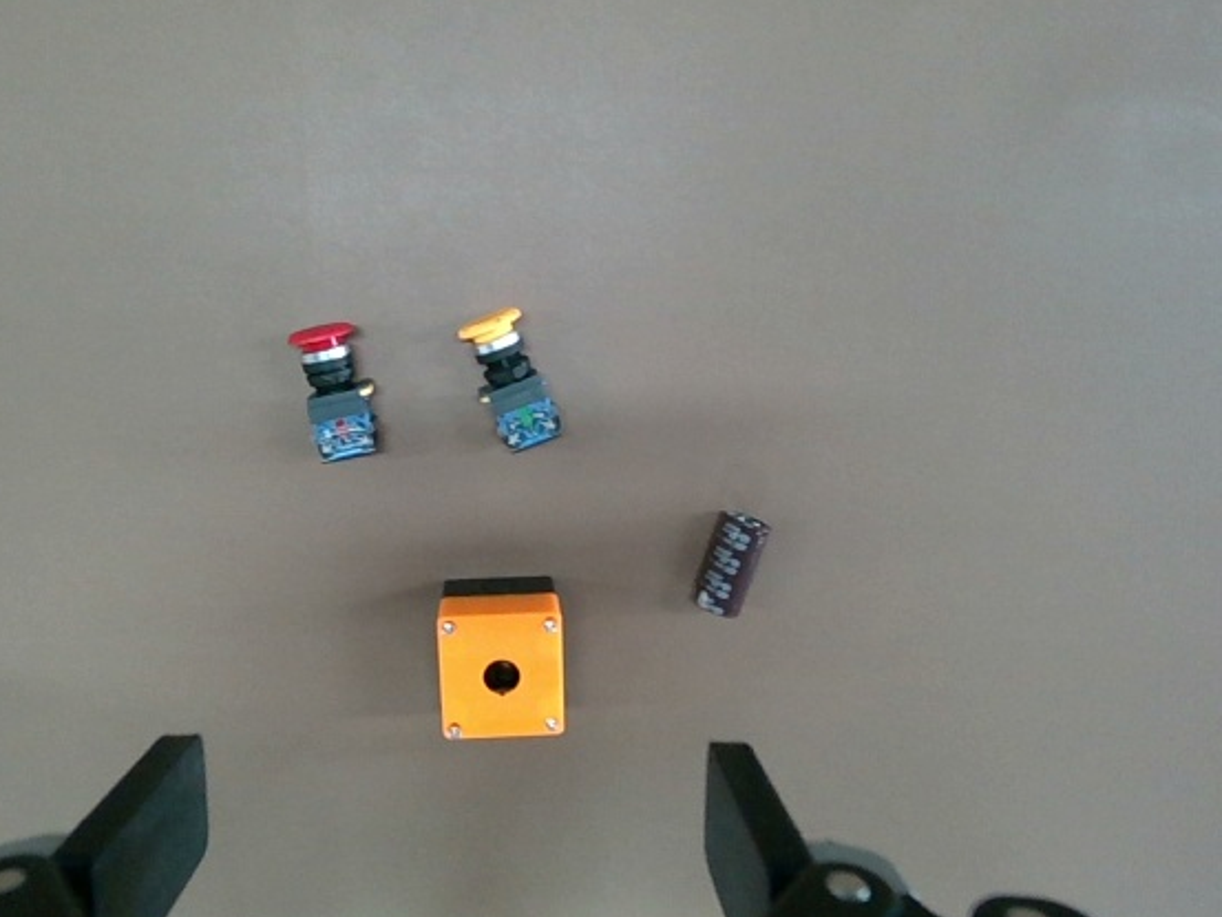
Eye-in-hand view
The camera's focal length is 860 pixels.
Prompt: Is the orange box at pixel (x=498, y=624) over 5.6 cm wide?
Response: yes

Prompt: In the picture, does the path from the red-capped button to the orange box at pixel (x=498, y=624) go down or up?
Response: down

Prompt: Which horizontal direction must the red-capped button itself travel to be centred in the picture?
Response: right

